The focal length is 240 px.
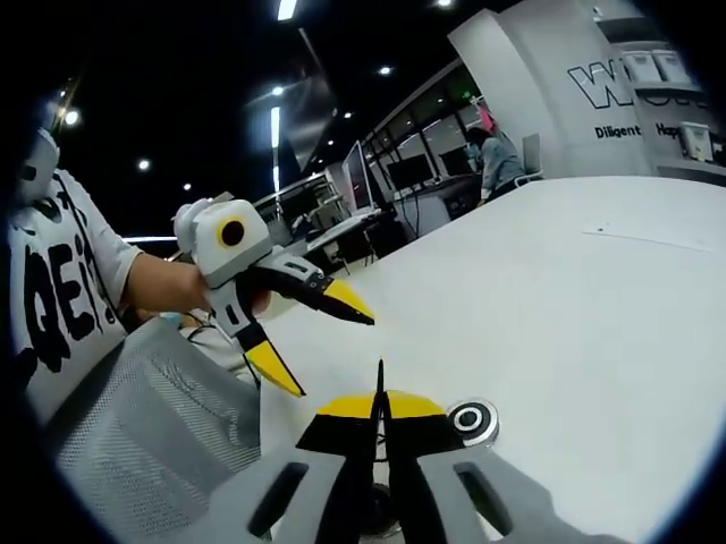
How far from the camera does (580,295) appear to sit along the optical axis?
7.75 inches

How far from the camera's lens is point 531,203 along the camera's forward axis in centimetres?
56.4

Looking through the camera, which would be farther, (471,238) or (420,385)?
(471,238)

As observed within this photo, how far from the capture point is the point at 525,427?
0.119 m

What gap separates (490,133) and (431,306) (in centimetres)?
224.4

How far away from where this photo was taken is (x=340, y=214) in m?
3.947

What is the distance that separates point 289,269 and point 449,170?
322.9 cm

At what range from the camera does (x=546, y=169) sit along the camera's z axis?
1.550m

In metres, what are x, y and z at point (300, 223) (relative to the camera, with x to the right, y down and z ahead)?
(-1.154, -0.848, 3.533)

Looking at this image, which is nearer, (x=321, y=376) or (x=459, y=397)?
(x=459, y=397)

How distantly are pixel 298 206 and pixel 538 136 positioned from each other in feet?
10.801

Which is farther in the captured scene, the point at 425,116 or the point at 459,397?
the point at 425,116

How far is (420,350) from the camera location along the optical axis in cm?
25.6

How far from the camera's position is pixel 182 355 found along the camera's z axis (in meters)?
0.226

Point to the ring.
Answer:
(380, 382)

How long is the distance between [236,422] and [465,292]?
351mm

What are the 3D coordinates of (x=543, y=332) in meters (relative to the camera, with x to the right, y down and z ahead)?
(0.164, 0.053, 0.187)

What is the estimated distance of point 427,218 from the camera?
7.125 ft
